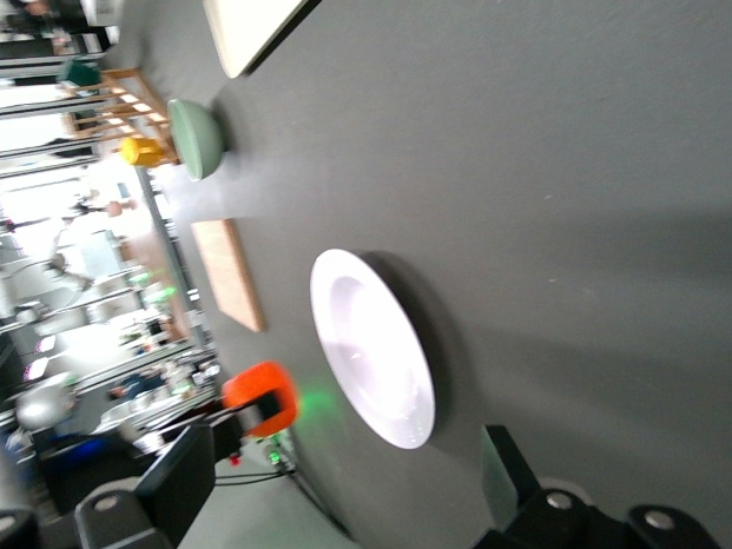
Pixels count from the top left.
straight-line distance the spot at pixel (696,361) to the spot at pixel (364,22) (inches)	12.6
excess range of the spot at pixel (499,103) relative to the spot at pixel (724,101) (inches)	3.6
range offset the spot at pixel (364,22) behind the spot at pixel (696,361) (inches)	5.3
